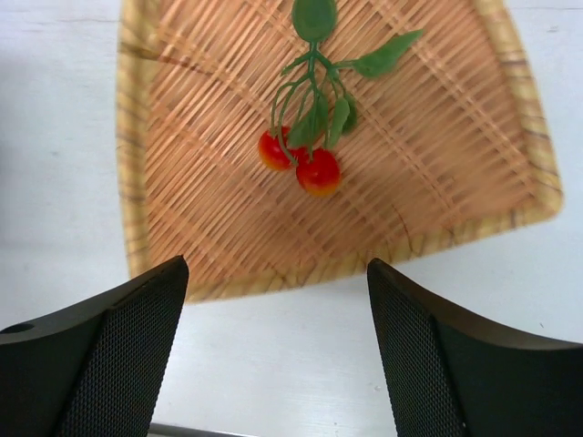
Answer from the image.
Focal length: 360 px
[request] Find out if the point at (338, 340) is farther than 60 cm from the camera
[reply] no
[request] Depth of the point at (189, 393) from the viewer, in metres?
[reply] The depth is 0.351 m.
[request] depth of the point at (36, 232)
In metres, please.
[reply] Looks like 0.277 m.
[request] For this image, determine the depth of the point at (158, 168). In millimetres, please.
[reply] About 198 mm.
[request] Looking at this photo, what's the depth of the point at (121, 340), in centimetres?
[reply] 9.1 cm from the camera.
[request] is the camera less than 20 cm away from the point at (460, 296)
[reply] no
